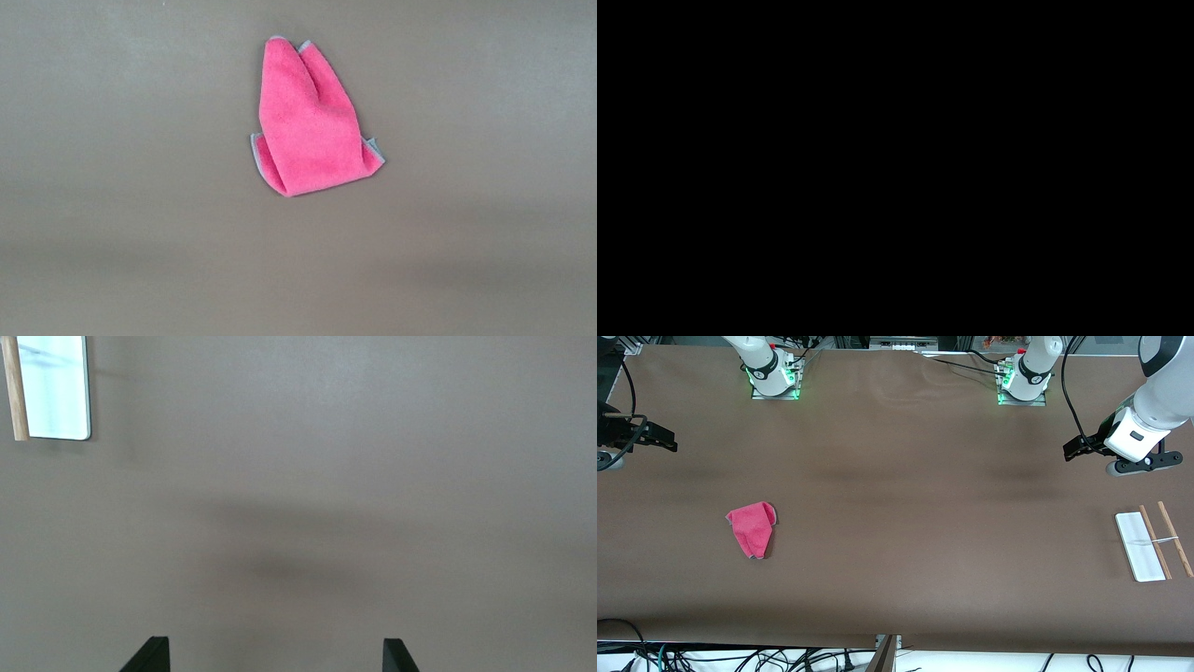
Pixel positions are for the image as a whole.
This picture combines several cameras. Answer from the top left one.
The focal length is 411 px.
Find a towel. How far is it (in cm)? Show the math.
Location: (309, 123)
Endpoints: (262, 64), (335, 187)
Size in the image = √((335 - 262)² + (187 - 64)²) = 143 px
Real size ≈ 18.5 cm
Distance from the camera = focal length · real size / size in the image = 411 · 18.5 / 143 = 53.2 cm
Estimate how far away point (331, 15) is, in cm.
52.1
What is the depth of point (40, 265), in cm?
60.5
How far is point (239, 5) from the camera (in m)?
0.514
